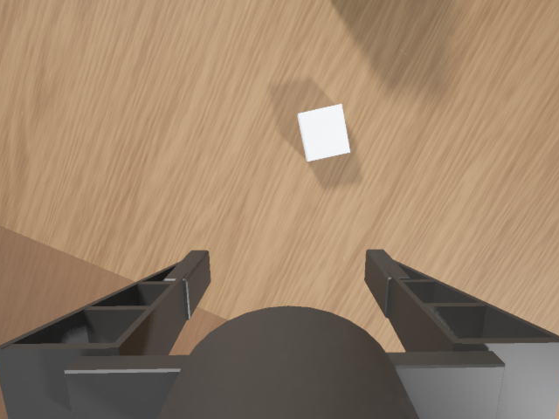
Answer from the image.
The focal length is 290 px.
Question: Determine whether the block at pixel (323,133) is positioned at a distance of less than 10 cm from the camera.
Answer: no

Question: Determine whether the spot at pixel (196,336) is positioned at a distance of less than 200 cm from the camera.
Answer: yes

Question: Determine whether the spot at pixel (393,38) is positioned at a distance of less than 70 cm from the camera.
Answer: yes

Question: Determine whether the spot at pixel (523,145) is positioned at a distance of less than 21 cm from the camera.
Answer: no

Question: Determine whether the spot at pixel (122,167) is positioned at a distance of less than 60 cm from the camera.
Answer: yes

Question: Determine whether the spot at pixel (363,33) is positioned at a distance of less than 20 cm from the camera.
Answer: no

